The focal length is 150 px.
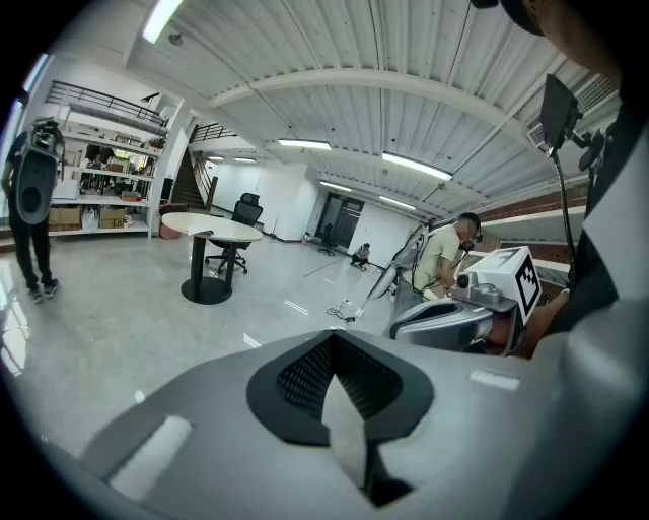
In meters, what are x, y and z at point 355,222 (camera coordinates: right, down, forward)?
(0.984, -1.261, 5.328)

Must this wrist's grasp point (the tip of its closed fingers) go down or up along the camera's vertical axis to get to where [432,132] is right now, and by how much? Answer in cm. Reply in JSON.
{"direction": "up", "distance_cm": 186.6}

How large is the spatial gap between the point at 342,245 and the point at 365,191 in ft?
6.844

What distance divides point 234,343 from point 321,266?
304.9 centimetres

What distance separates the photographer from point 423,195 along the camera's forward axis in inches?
155.69

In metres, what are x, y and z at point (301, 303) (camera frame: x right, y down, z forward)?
(-0.344, 0.591, 1.952)

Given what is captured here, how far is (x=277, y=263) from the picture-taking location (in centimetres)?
303.5

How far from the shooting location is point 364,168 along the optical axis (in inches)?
148.51

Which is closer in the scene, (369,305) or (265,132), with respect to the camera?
(369,305)

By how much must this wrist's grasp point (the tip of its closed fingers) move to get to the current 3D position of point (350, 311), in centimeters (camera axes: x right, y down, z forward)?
(32.3, 72.7, 205.8)

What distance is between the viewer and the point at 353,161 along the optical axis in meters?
3.638

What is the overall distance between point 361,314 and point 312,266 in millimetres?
1847

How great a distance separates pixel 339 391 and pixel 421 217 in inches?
225.15

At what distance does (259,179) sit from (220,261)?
4.253 metres

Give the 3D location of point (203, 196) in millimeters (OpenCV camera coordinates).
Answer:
(-4910, -2438, 4822)

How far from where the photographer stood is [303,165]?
471.1cm

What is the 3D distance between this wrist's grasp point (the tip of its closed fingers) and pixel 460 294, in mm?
191

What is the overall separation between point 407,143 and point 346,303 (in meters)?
2.912

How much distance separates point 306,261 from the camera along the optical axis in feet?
12.751

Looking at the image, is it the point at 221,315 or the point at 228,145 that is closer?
the point at 221,315

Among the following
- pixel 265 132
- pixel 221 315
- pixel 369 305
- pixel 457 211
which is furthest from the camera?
pixel 457 211

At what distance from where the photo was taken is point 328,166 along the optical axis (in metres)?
4.449

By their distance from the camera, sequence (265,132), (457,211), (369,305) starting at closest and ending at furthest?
(369,305) < (265,132) < (457,211)

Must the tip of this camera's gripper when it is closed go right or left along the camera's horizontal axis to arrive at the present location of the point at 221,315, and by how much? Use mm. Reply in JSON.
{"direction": "left", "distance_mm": 994}

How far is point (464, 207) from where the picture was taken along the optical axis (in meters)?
3.191

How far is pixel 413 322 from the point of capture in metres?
0.151

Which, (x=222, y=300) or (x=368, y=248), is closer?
(x=222, y=300)
